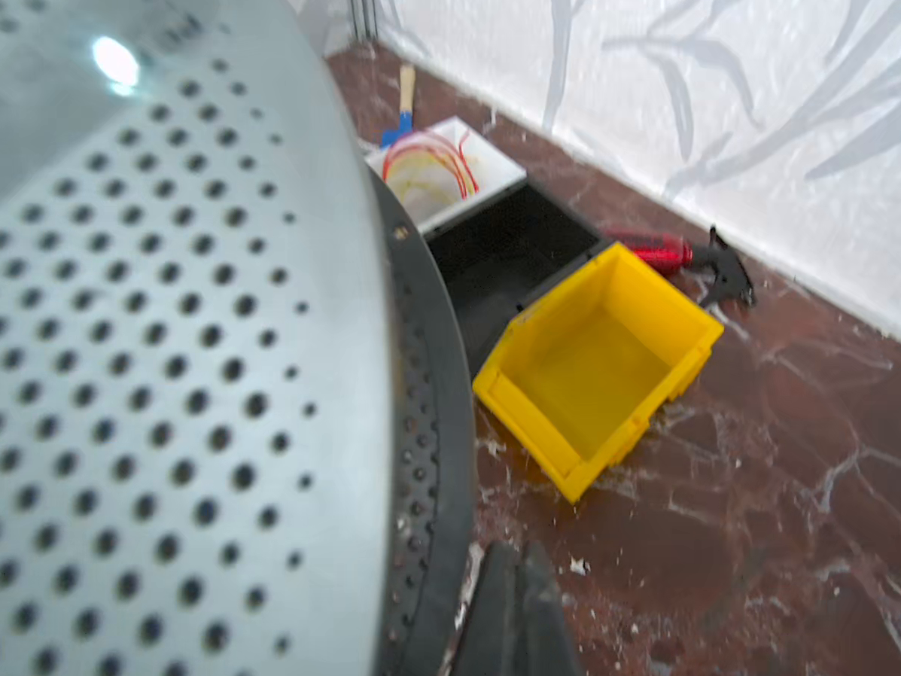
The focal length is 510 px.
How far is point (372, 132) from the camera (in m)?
0.69
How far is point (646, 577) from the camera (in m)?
0.38
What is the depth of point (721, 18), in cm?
53.6
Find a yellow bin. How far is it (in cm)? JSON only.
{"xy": [604, 348], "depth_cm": 49.6}
